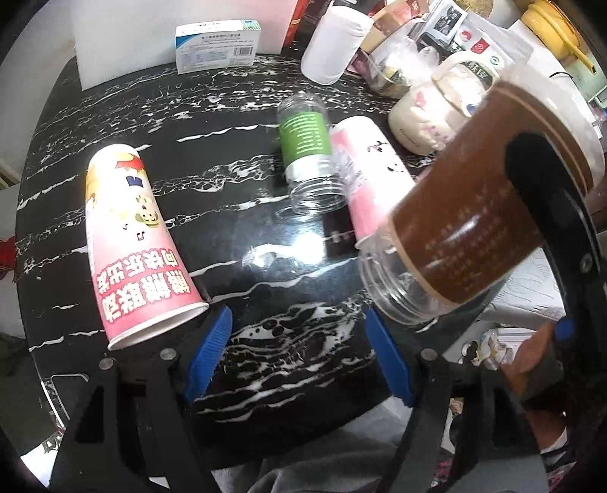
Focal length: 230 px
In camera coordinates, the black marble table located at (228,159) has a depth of 23.8 cm.
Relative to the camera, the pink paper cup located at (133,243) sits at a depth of 12.5 cm.
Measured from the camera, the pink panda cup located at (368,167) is 20.8 cm away.
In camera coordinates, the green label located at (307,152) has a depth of 20.3 cm.
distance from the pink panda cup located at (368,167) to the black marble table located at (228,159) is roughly 14.9 cm
